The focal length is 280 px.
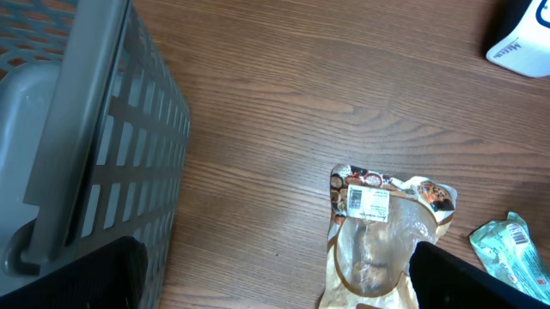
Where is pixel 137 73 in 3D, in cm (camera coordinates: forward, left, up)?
(16.2, 8.1, 4.8)

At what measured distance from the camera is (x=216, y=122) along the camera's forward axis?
0.38 meters

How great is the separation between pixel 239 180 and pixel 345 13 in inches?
10.99

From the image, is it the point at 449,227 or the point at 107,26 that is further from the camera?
the point at 449,227

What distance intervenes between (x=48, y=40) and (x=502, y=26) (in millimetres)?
570

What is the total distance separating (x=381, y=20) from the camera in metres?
0.40

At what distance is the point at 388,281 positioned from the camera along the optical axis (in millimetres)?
327

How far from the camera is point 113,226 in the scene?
155 mm

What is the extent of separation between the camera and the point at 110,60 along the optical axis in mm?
111

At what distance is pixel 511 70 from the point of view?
1.285 ft

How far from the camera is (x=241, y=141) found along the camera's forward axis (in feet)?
1.24

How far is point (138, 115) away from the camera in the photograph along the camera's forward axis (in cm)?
17.3

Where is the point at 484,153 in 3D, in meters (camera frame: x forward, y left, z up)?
(0.382, -0.287, 0.003)

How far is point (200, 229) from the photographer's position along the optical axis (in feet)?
1.21

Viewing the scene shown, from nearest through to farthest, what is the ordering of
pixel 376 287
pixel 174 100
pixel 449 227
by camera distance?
pixel 174 100 < pixel 376 287 < pixel 449 227

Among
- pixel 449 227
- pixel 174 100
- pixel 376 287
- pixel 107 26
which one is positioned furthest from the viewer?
pixel 449 227

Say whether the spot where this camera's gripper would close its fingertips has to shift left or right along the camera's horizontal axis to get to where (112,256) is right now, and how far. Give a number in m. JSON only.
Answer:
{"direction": "left", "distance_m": 0.047}

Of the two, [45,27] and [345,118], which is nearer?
[45,27]

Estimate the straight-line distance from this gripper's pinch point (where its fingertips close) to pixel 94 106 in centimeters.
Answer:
8.8

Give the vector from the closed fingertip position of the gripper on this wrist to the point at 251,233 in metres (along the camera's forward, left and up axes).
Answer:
(0.272, 0.032, -0.069)

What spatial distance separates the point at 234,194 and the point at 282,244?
0.09 m

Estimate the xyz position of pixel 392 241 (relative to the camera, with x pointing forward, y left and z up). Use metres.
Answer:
(0.330, -0.138, -0.102)

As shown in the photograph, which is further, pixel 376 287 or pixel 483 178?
pixel 483 178

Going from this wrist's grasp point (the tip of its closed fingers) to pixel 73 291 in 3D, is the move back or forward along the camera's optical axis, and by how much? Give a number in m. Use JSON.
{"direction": "back", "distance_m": 0.030}

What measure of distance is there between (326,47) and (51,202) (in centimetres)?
36.9

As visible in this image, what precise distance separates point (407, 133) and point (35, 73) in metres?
0.49

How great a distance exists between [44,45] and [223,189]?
26.0 centimetres
